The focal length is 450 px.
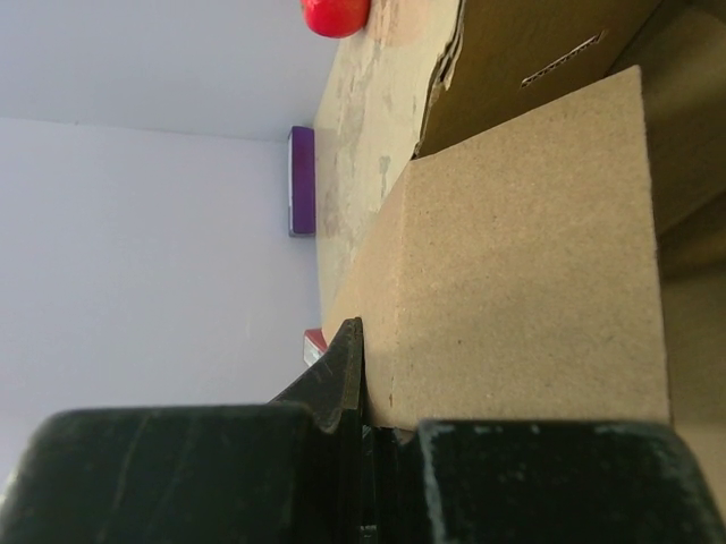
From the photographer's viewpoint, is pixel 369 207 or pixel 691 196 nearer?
pixel 691 196

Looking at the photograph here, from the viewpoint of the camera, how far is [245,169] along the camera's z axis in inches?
31.68

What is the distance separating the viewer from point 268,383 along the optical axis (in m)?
0.732

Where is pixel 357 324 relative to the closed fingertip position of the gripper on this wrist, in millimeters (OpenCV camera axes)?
(-3, -4, -10)

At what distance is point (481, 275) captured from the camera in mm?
71

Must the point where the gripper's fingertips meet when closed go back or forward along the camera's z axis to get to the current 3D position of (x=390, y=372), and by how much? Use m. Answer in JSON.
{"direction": "back", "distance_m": 0.073}

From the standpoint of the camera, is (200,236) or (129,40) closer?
(129,40)

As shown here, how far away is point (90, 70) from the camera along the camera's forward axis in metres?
0.619

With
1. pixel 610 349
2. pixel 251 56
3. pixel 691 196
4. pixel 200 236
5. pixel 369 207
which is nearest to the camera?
pixel 610 349

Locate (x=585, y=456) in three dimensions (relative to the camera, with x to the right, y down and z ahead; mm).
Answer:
(15, 13, 31)

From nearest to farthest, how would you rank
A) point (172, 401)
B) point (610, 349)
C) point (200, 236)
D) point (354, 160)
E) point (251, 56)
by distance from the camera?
point (610, 349), point (354, 160), point (251, 56), point (172, 401), point (200, 236)

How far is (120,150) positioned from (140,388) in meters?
0.396

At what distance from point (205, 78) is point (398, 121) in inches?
15.75

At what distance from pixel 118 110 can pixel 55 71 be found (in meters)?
0.103

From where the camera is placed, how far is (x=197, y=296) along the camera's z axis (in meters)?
0.732

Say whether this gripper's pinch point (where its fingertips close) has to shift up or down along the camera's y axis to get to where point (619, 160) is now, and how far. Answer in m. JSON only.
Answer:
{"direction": "up", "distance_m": 0.036}

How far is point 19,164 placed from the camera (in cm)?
69.2

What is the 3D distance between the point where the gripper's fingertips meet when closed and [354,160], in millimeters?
429

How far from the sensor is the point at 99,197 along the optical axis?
2.353 feet

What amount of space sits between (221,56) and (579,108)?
660 millimetres

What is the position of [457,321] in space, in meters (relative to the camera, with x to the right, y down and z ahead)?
(0.014, 0.007, 0.071)

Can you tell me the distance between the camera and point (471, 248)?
7.4 cm

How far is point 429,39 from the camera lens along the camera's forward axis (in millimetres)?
344

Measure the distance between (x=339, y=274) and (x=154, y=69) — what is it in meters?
0.395

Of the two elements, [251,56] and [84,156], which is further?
[84,156]

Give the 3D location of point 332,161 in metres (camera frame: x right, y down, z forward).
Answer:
(-0.057, -0.172, 0.652)

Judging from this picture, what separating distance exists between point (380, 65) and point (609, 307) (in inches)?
17.55
